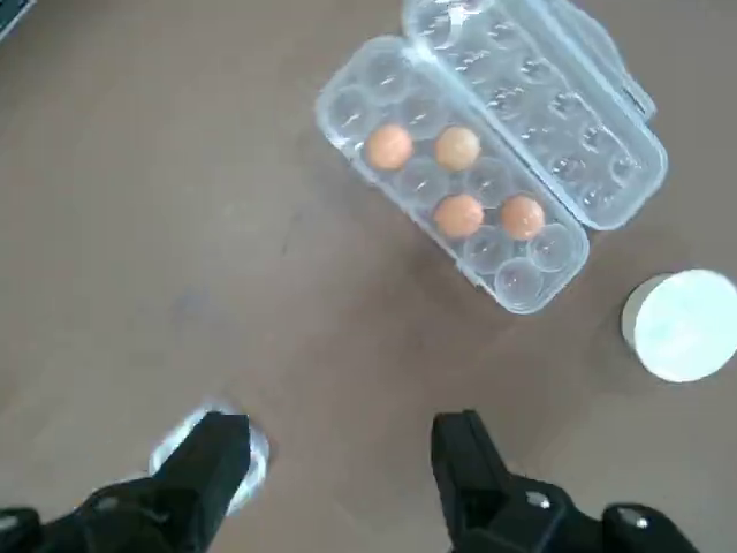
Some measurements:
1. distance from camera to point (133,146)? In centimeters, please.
around 43.6 cm
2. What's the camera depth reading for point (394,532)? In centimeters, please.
around 53.1 cm
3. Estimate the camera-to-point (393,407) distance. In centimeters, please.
around 50.1 cm
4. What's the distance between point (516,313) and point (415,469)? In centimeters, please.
around 21.5 cm
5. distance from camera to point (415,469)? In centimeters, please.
around 51.7 cm
